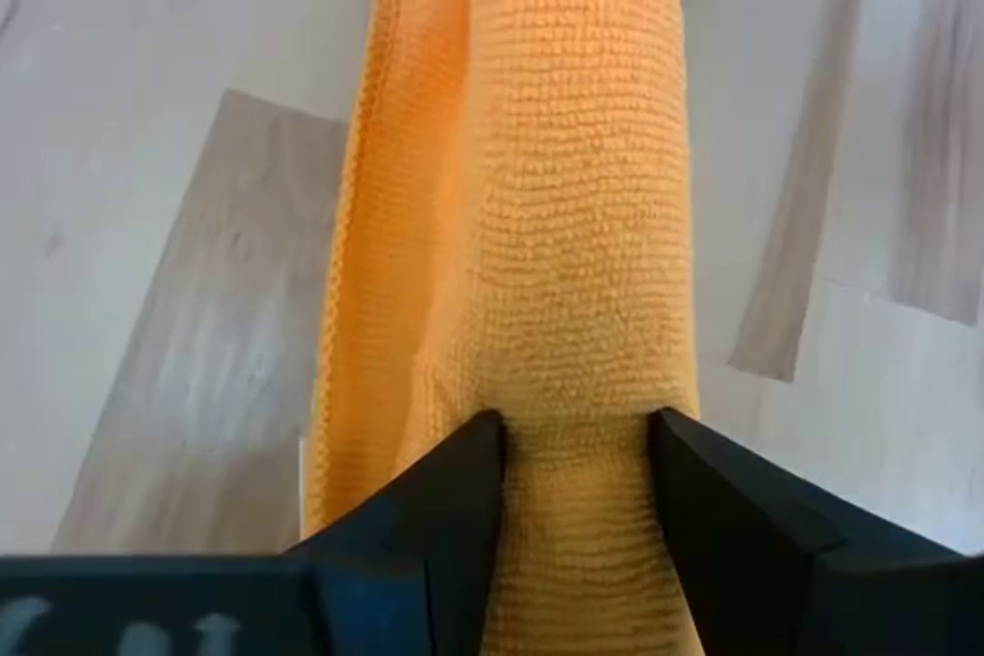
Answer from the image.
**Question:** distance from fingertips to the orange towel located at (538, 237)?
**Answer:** 3.7 cm away.

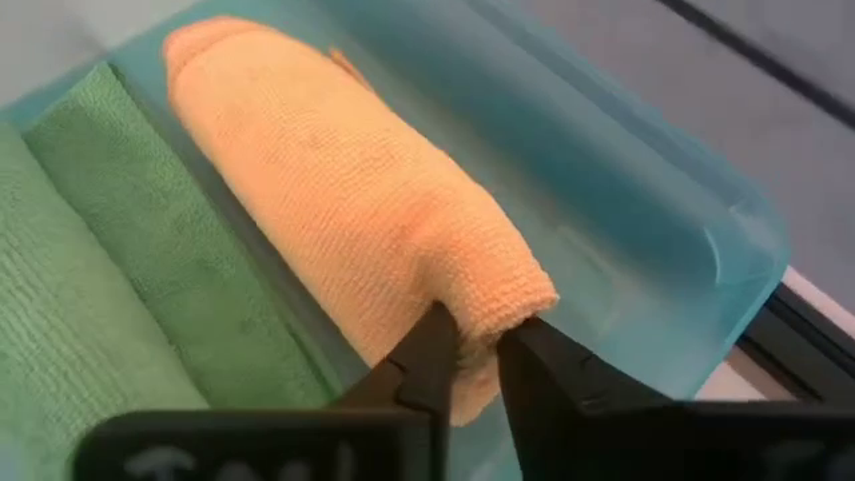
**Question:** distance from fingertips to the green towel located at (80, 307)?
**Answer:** 9.9 cm away.

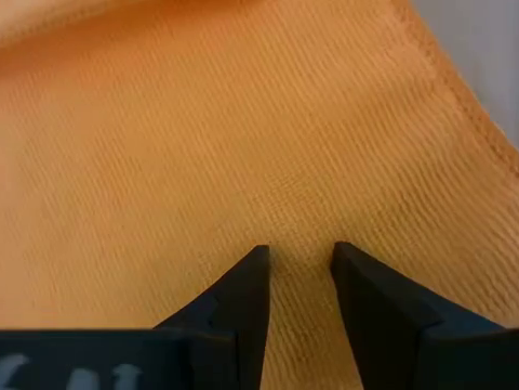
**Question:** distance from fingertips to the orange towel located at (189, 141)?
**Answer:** 5.6 cm away.

